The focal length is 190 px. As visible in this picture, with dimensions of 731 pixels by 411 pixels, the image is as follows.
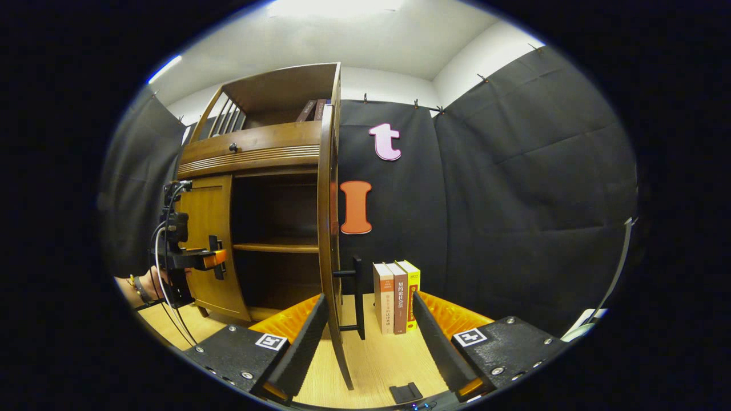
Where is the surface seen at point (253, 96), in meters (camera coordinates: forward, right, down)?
(0.644, -0.599, -0.683)

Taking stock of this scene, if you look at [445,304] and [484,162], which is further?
[484,162]

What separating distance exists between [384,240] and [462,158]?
0.727 metres

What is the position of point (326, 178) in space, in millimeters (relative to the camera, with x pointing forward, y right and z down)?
(168, -38, -34)

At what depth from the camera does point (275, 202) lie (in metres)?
0.765

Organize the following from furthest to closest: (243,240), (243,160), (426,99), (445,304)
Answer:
(426,99), (243,240), (243,160), (445,304)

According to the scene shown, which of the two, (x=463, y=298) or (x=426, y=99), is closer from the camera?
(x=463, y=298)

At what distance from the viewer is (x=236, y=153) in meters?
0.420

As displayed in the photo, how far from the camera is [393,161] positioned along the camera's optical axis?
1.055m

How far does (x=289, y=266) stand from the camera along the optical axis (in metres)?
0.757

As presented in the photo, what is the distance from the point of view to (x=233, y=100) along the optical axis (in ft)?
2.036

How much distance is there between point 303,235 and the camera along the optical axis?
770 millimetres

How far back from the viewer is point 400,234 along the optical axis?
1.013 m

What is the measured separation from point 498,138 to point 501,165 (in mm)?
167

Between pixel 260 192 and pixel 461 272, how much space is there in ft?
3.865

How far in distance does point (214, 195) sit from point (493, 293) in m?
1.242

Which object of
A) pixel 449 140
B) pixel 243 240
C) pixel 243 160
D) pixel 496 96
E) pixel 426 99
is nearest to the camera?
pixel 243 160

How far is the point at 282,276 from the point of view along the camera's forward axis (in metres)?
0.748

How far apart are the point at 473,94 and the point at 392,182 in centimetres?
87.6

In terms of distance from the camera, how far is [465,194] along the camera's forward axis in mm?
945

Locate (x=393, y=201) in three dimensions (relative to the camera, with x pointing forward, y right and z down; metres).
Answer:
(1.028, 0.149, -0.055)

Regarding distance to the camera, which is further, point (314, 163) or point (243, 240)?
point (243, 240)

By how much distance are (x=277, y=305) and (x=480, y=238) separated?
98.7cm
